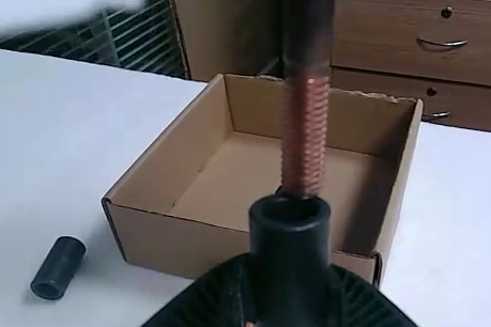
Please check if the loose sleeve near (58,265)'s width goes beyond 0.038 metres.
Nope.
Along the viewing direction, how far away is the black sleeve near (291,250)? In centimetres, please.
Depth: 11.6 centimetres.
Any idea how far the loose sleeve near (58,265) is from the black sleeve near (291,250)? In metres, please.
I'd say 0.211 metres.
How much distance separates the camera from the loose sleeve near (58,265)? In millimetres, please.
It's 275 millimetres away.
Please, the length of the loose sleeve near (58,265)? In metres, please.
around 0.039 metres
